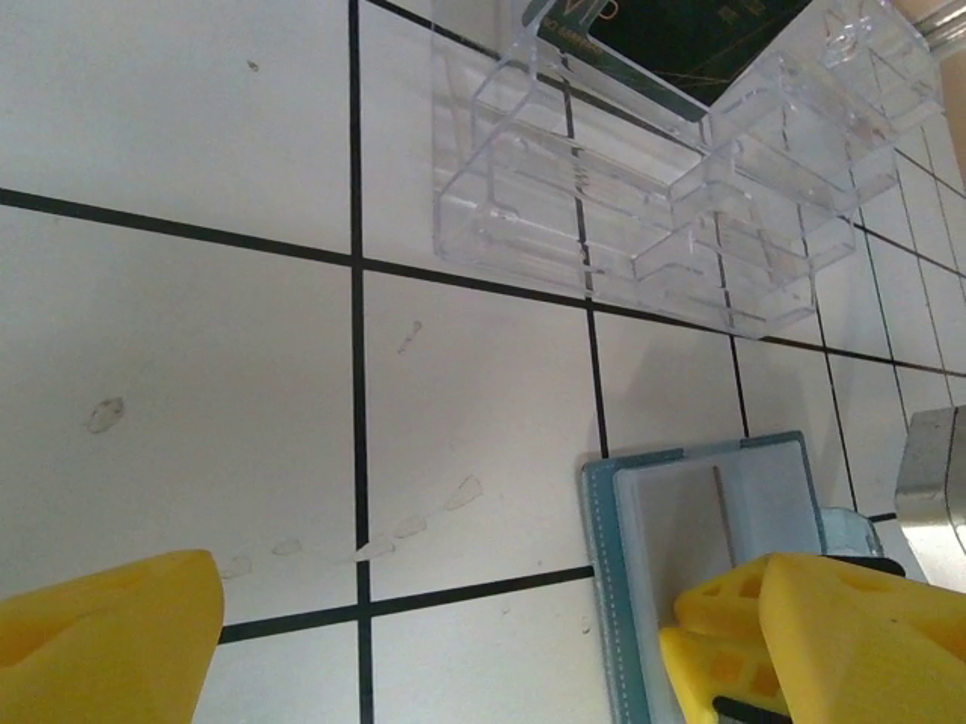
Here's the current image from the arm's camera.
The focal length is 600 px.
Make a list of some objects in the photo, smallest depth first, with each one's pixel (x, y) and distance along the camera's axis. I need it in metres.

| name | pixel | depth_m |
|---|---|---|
| dark green box | [682, 56] | 0.189 |
| clear acrylic organizer | [551, 169] | 0.241 |

